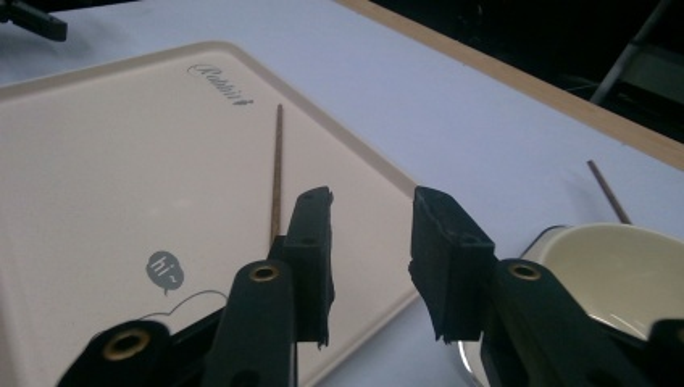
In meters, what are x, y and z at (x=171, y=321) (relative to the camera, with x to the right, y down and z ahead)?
(-0.097, 0.074, 0.200)

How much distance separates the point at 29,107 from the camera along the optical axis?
32.2 centimetres

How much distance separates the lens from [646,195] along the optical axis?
1.008 feet

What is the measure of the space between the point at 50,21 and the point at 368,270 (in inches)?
15.05

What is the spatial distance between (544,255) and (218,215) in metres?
0.21

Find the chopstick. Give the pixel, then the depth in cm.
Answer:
[276,173], 28.6 cm

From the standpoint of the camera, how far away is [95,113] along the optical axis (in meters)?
0.32

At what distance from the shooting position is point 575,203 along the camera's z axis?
29.4 centimetres

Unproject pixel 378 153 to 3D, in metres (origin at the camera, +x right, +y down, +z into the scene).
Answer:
(0.031, -0.033, 0.295)

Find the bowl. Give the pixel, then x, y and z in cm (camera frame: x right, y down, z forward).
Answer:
[620,266], at (15.7, 4.1, 19.6)

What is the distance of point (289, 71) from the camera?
0.41 meters

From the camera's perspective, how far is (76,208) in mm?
249

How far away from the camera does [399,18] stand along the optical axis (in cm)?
58.9

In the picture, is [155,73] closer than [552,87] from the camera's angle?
Yes

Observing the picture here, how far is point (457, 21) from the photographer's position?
158.4 centimetres

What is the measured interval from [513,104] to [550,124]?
46 mm

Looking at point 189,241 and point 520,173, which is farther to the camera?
point 520,173

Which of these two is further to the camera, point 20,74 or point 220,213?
point 20,74

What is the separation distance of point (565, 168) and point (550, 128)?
6.4 centimetres
